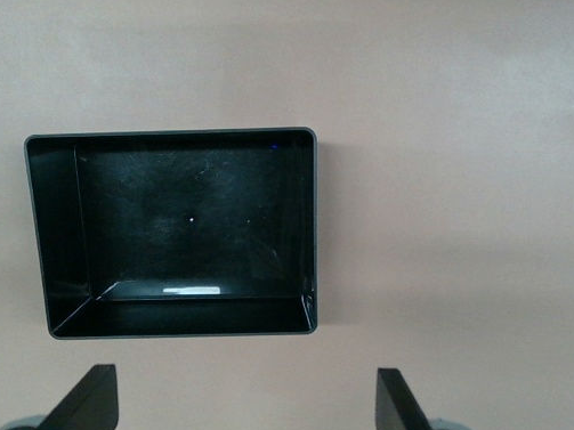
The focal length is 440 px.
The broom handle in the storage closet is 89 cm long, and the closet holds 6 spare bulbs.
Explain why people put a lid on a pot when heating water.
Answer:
A lid traps heat and steam, so the water boils faster.
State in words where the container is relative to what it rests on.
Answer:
The black bin is on the pale surface.
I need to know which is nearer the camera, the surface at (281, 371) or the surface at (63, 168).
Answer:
Should be the surface at (63, 168).
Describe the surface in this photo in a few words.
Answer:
A plain, pale pinkish-beige surface.
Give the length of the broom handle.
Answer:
The broom handle is 89 cm long.
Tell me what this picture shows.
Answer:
An empty black rectangular bin sits on a plain pinkish-beige surface, with two dark gripper fingers visible at the bottom edge.
